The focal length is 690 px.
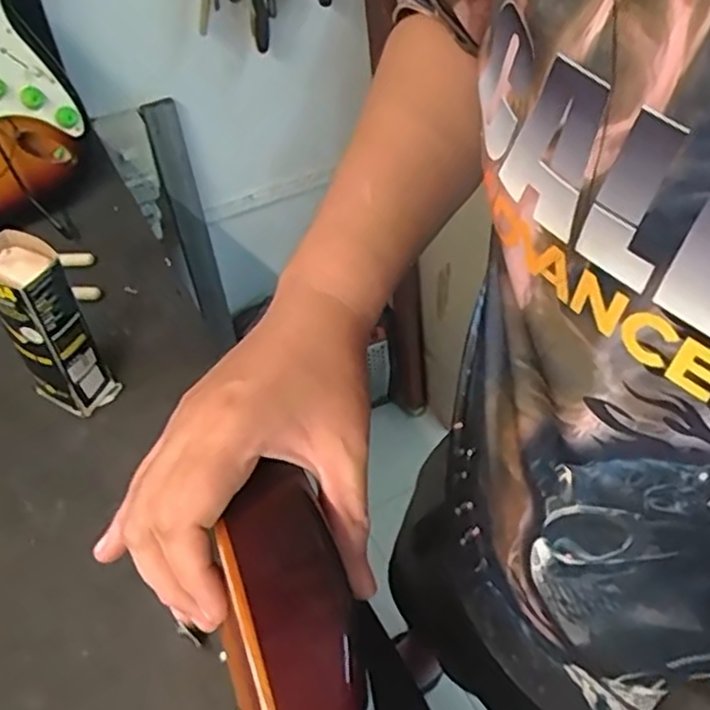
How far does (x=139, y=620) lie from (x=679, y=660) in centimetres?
45.0

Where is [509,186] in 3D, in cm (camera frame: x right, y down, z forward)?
(5.8, -6.3, 25.7)

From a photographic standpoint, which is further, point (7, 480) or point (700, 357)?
point (7, 480)

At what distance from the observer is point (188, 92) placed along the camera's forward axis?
105.4 centimetres

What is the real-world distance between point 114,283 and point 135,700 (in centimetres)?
45.9

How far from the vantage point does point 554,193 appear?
0.24 metres

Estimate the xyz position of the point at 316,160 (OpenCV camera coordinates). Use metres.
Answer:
(-0.071, -0.360, 1.268)

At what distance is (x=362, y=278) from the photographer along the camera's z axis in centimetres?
36.6

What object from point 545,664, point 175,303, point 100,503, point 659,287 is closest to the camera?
point 659,287

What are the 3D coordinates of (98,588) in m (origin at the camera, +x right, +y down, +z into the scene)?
(-0.223, 0.203, 0.603)

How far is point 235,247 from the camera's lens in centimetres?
129.3

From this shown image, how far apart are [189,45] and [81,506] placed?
68.0cm

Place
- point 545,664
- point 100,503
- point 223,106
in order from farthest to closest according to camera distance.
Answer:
point 223,106, point 100,503, point 545,664

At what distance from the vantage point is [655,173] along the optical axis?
0.684ft

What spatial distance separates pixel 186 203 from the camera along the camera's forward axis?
1.18 meters

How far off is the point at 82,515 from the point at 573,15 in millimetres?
602

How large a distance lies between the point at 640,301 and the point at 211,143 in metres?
1.02

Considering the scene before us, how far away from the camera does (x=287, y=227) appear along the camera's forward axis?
1331 mm

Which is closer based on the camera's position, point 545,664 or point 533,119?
point 533,119

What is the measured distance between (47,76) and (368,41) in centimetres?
55.3

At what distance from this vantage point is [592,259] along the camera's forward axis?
0.24m

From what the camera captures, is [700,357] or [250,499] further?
[250,499]

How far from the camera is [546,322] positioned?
0.27m
